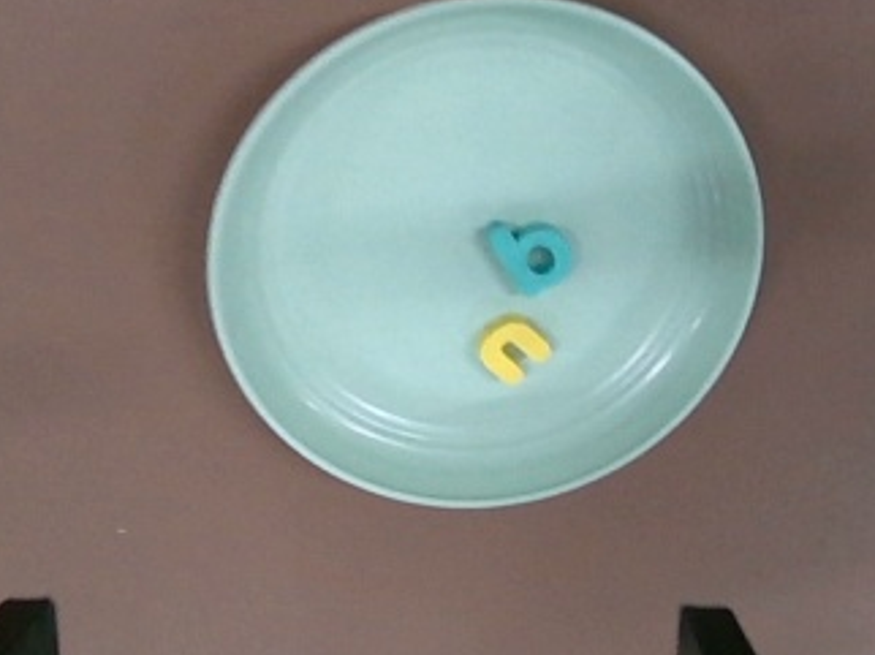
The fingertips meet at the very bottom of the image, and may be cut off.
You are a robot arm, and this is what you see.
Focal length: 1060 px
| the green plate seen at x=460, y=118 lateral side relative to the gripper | Right. |
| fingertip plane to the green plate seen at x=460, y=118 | 8.6 inches. |
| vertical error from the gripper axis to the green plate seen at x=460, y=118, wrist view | 3.2 inches up. |
